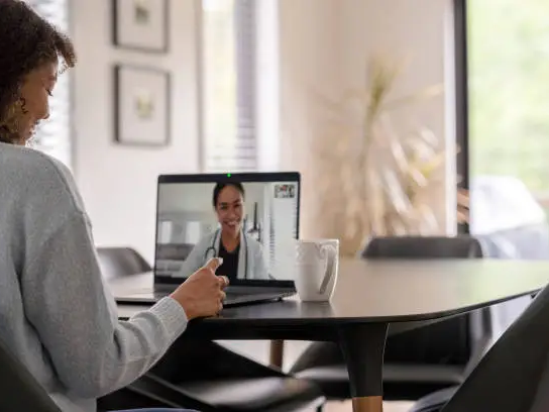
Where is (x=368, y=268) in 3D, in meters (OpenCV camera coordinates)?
(0.26, 0.17, 2.73)

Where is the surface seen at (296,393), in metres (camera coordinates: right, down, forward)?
(0.05, 0.44, 2.33)

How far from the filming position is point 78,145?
166 inches

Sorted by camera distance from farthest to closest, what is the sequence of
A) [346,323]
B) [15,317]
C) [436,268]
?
[436,268] → [346,323] → [15,317]

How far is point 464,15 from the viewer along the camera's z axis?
18.8 feet

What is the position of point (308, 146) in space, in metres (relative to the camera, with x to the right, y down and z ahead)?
(0.19, -0.34, 5.67)

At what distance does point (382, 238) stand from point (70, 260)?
2144 millimetres

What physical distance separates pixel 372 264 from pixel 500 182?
9.70 feet

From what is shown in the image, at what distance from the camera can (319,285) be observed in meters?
1.86

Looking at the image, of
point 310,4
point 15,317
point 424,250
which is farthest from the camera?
point 310,4

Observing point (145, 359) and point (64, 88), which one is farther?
point (64, 88)

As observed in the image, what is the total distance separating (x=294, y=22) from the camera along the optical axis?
559 centimetres

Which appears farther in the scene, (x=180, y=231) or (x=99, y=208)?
(x=99, y=208)

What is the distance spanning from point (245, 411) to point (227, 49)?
11.1 feet

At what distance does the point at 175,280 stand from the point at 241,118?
132 inches

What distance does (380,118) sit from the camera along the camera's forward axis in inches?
226

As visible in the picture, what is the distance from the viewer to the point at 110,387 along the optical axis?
4.60 feet

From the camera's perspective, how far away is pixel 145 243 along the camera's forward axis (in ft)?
15.1

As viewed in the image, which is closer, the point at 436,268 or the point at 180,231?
the point at 180,231

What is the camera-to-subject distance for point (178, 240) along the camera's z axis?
2054 mm

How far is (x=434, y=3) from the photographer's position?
5.64 m

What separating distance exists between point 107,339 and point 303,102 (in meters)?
4.36

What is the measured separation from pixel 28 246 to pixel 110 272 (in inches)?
60.9
